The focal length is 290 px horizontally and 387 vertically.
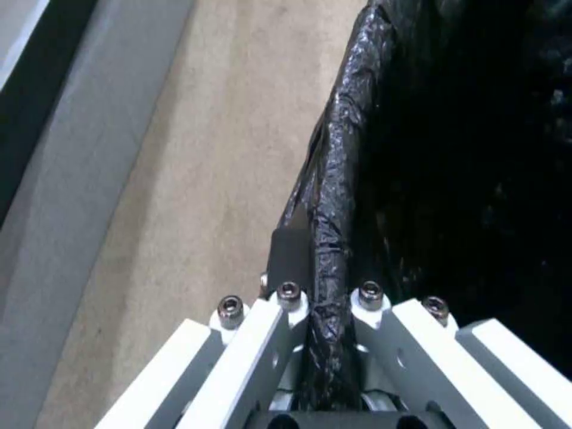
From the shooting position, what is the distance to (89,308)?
1.587 feet

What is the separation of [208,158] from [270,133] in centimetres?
12.5

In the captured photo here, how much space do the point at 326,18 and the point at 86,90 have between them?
19.49 inches

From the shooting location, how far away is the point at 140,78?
56.8 centimetres

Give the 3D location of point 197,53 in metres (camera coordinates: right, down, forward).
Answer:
(-0.213, -0.286, 0.679)

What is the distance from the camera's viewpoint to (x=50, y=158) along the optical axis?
0.395 metres

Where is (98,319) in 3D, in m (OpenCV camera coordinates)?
(-0.314, 0.128, 0.476)

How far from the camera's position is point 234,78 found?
0.633 meters

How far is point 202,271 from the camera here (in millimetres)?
490

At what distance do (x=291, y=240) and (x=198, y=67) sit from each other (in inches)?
25.54

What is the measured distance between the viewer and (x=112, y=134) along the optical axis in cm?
51.1

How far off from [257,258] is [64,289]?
30.2 cm

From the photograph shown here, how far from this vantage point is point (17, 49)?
30.9 centimetres

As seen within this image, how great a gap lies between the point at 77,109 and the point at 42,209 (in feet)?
0.393

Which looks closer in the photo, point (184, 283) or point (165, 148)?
point (184, 283)

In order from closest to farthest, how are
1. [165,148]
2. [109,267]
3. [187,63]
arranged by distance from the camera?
[109,267] → [165,148] → [187,63]

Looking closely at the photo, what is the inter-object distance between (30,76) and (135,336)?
0.982 feet

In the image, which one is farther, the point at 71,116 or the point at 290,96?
the point at 290,96

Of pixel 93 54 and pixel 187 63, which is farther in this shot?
pixel 187 63

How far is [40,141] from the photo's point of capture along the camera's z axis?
37.6cm

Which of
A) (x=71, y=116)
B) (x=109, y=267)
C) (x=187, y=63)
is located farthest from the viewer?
(x=187, y=63)

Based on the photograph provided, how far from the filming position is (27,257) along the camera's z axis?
38.1 centimetres

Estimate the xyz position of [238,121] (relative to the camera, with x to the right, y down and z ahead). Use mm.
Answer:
(-102, -144, 590)
